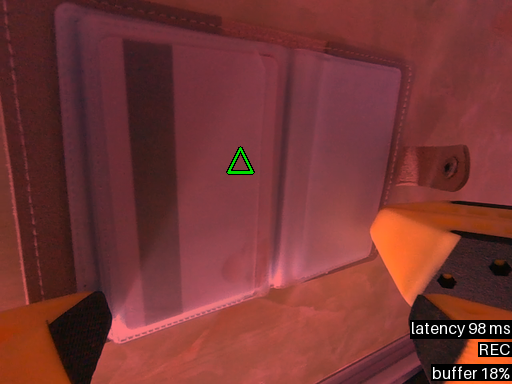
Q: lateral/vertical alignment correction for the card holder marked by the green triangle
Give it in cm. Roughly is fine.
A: left by 1 / up by 3
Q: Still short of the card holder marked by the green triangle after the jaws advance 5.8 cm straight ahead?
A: no
